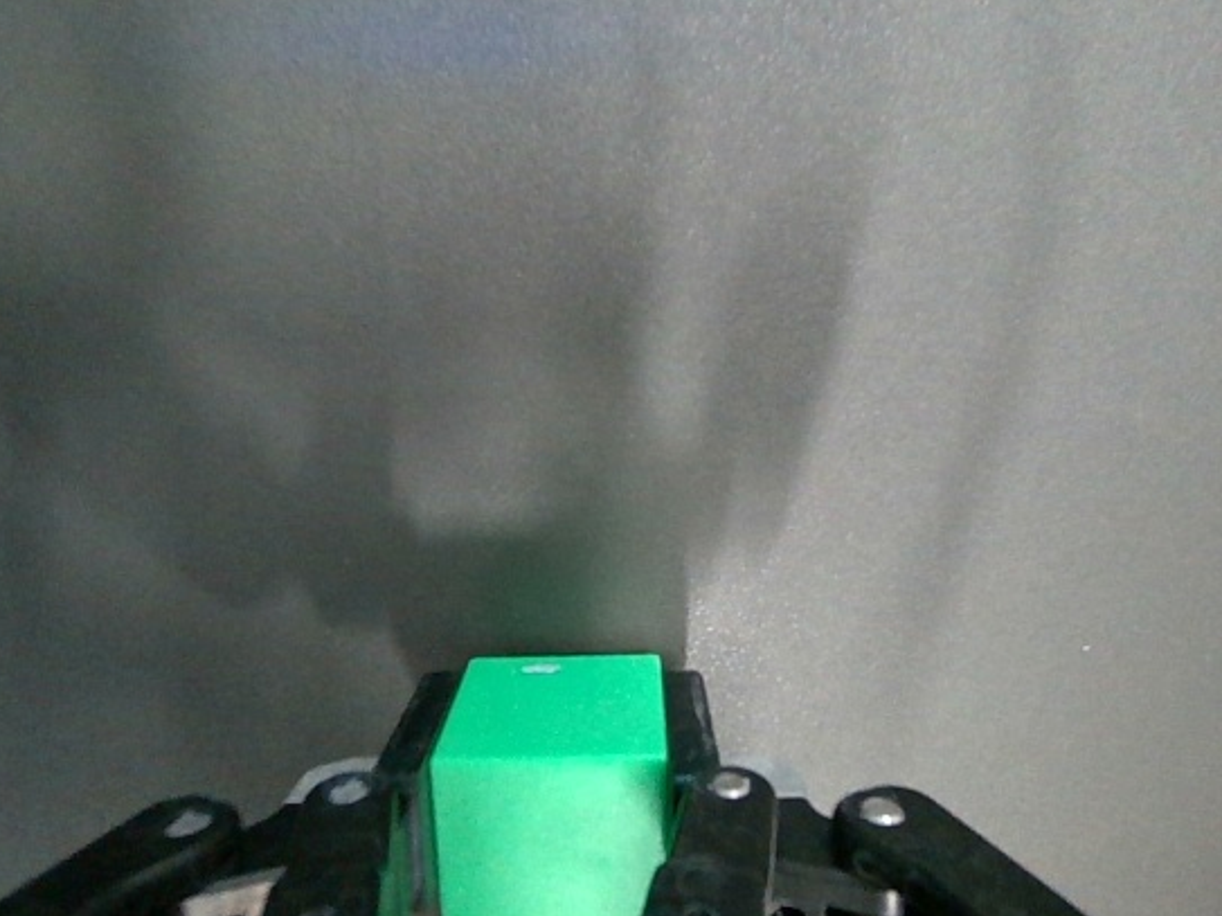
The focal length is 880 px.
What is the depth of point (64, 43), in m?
0.124
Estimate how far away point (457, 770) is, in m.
0.121
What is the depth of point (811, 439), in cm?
15.2
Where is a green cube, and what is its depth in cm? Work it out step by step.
Position in the image: (550, 759)
Endpoints: (433, 807), (667, 807)
Span in the image = 667 - 433 = 234 px
Actual span ≈ 3.3 cm
Depth = focal length · actual span / span in the image = 880 · 3.3 / 234 = 12.4 cm
